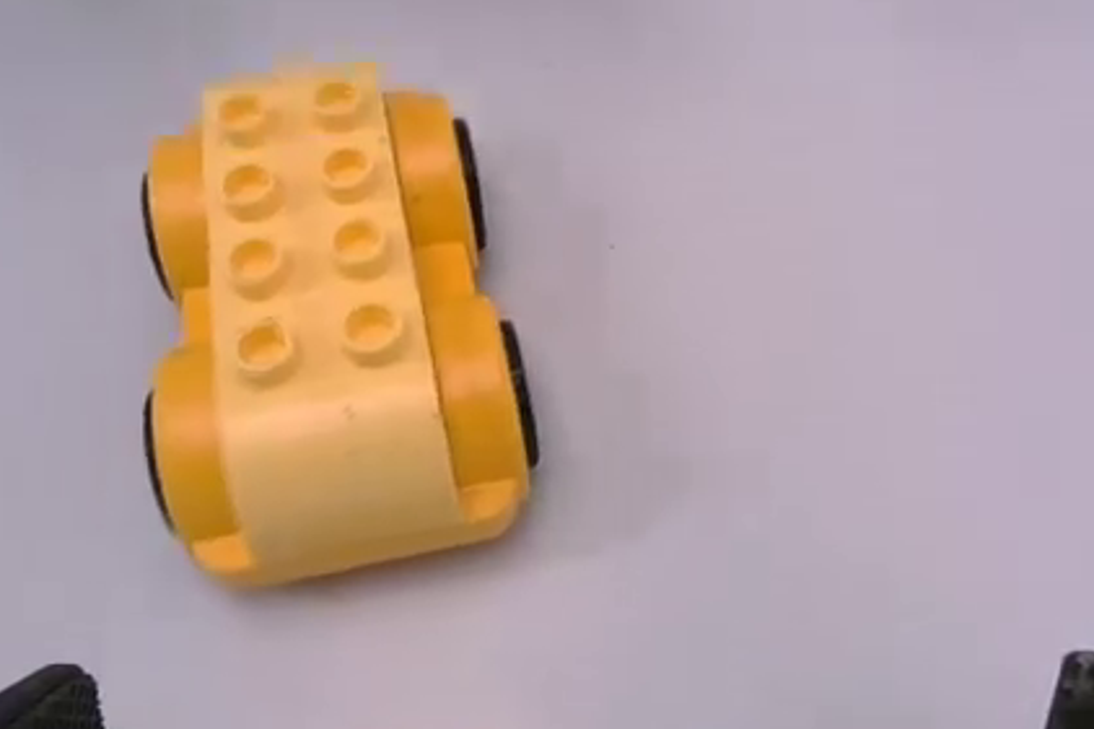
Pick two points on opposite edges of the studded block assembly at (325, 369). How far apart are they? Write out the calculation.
True span: about 8.6 cm
Edge pixels: (264, 80), (366, 562)
Apparent span = sqrt((366 - 264)^2 + (562 - 80)^2) = 493 px
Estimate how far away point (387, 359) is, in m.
0.150
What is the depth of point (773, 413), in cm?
19.0
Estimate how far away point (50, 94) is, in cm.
23.1
